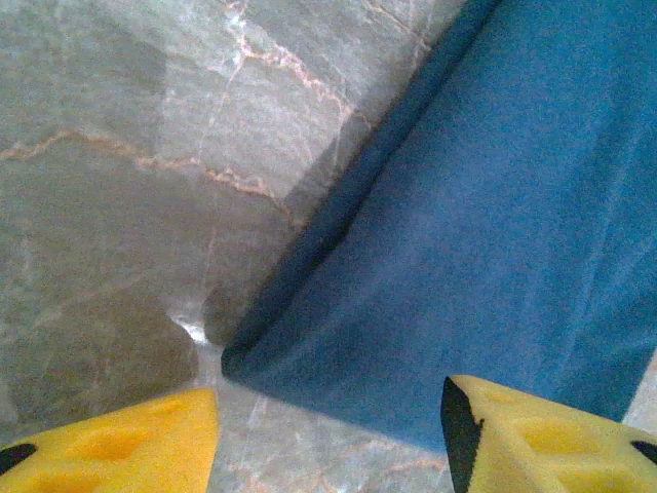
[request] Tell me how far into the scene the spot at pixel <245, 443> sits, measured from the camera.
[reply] Looks like 11.6cm.
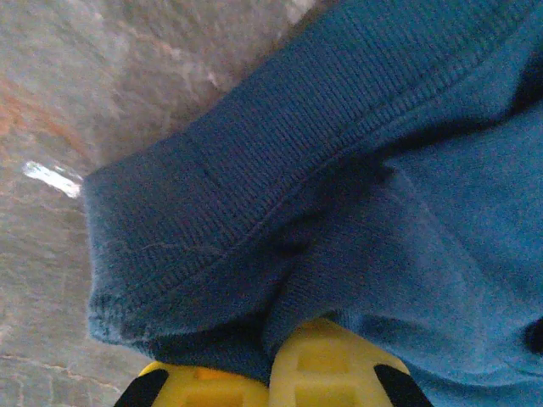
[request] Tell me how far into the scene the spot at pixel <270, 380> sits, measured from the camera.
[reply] Looks like 7.0cm.
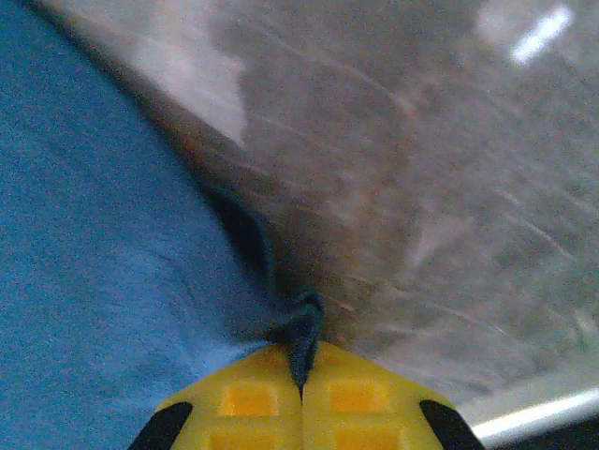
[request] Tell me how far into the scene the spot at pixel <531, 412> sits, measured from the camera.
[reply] Looks like 9.8cm.
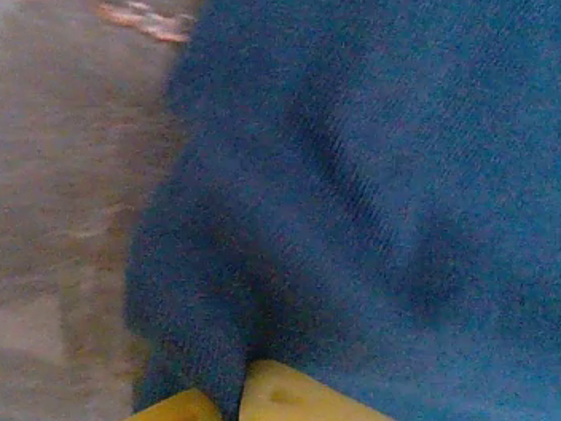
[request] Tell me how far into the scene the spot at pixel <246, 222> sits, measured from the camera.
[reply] Looks like 8.6cm.
